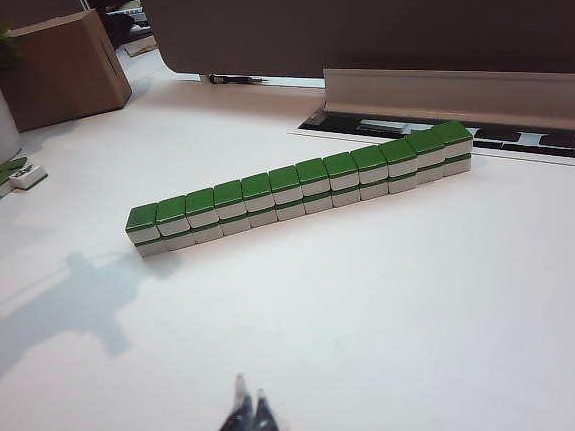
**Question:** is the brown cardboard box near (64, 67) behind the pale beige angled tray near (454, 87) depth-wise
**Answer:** Yes.

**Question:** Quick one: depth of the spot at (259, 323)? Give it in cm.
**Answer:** 41.1

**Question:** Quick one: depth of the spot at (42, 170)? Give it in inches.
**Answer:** 29.5

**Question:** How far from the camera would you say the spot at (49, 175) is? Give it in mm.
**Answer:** 754

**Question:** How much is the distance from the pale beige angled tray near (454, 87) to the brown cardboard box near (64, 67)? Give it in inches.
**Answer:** 27.6

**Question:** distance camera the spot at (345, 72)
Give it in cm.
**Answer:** 69.5

